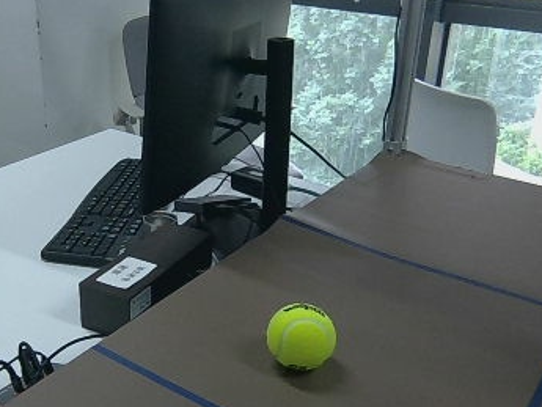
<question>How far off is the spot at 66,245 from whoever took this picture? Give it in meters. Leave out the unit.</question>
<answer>1.139</answer>
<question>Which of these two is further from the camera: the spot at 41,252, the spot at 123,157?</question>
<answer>spot at 123,157</answer>
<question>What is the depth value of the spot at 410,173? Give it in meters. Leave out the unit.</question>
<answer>1.285</answer>
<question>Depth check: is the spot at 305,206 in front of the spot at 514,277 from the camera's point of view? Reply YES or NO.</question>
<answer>NO</answer>
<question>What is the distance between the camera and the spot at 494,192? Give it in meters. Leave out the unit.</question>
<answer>1.227</answer>
